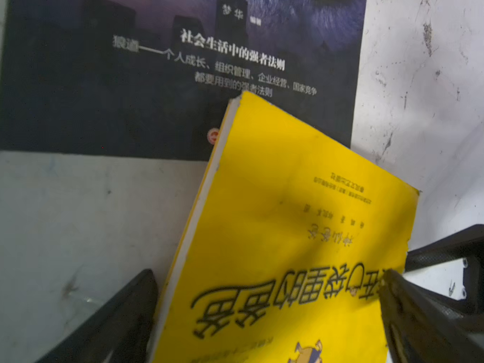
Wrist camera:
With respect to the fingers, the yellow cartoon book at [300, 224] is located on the right.
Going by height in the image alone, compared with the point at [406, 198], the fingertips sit lower.
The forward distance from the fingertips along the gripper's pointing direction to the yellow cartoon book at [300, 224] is 0.019 m.
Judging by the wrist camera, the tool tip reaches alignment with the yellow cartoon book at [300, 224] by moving up.
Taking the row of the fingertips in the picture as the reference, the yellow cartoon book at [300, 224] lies above it.
